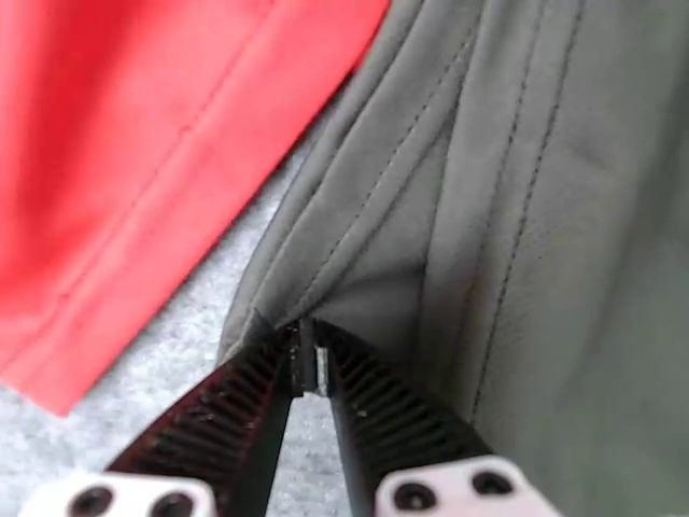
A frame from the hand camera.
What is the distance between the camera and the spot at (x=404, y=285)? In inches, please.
4.8 inches
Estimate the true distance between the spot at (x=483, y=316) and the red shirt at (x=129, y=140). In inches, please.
3.5 inches
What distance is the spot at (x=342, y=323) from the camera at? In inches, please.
4.9 inches
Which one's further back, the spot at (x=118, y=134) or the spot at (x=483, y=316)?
the spot at (x=483, y=316)
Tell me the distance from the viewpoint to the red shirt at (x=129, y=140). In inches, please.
3.6 inches
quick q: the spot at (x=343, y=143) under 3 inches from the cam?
no
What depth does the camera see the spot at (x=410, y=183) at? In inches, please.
4.4 inches
